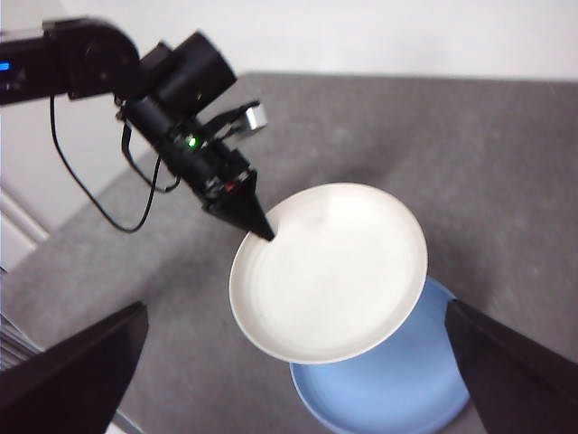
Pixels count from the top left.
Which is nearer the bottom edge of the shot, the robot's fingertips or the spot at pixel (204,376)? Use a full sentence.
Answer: The spot at pixel (204,376) is nearer the bottom of the shot than the robot's fingertips.
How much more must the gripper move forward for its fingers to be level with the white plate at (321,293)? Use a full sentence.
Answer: The forward distance from the fingertips along the tool axis to the white plate at (321,293) is 252 mm.
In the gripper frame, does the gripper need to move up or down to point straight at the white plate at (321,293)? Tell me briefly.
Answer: The gripper should go down.
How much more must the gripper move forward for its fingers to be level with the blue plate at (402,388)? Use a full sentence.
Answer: The forward distance from the fingertips along the tool axis to the blue plate at (402,388) is 224 mm.
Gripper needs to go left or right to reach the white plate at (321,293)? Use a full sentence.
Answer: The lateral correction needed for the white plate at (321,293) is to the right.
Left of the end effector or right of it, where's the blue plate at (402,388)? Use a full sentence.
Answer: For alignment with the blue plate at (402,388), the direction of travel is right.
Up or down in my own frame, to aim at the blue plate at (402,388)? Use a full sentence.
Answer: Judging by the wrist camera, the tool tip reaches alignment with the blue plate at (402,388) by moving down.
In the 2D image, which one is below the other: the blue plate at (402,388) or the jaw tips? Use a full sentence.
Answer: The blue plate at (402,388) appears below the jaw tips in the 2D image.
